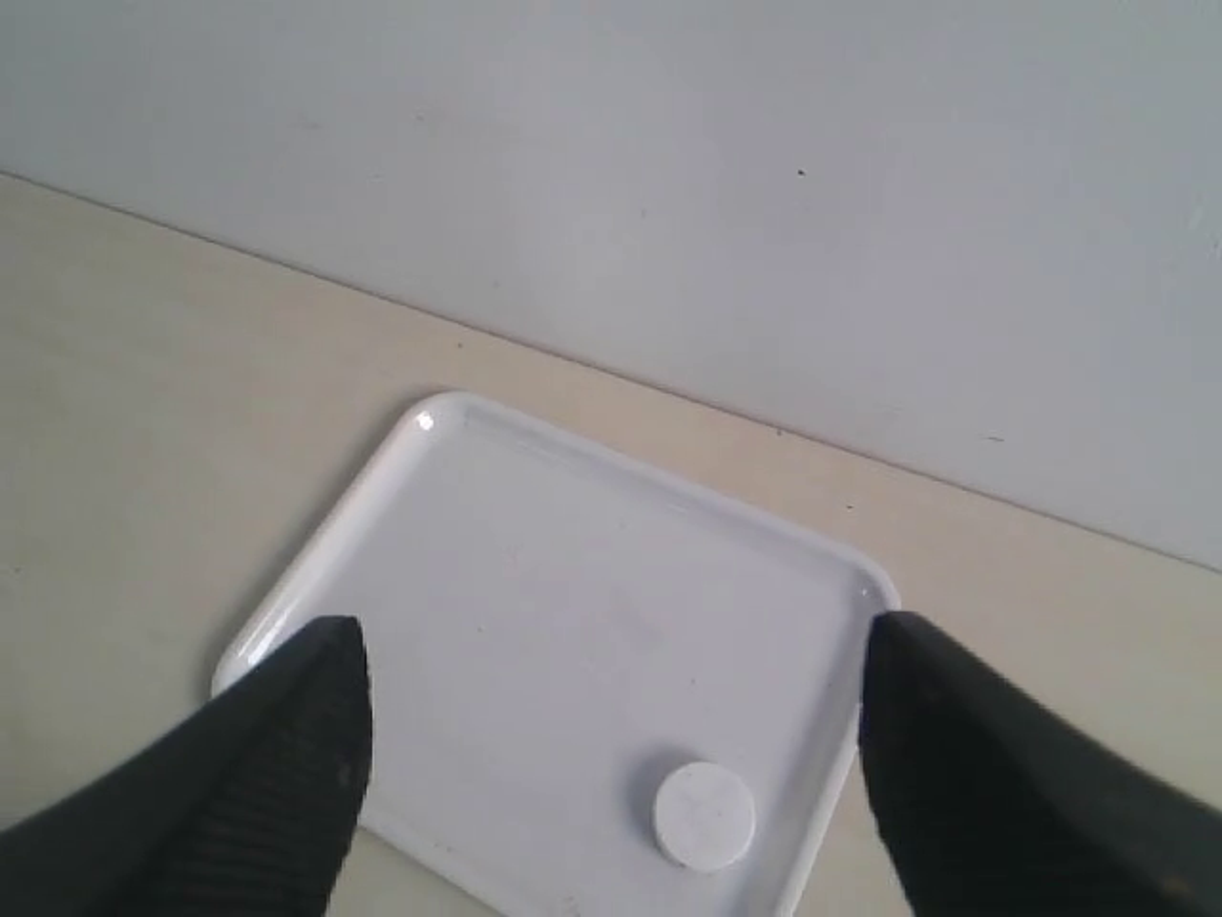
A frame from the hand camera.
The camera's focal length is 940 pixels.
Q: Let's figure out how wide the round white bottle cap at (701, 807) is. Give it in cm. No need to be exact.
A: about 4 centimetres
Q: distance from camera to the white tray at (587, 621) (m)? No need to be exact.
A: about 0.42 metres
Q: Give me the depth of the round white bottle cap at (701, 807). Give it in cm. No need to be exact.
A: about 37 centimetres
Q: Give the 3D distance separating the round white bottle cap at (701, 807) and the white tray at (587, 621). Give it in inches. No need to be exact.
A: about 4 inches
